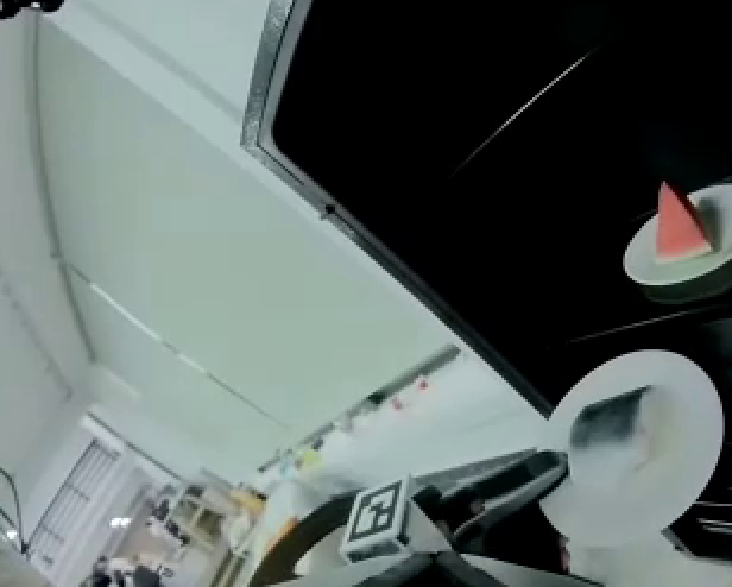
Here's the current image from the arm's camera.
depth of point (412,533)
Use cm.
approx. 21 cm
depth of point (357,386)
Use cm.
approx. 154 cm
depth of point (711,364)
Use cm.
approx. 45 cm
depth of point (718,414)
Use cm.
approx. 14 cm
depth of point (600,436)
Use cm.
approx. 20 cm
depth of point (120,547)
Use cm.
approx. 342 cm
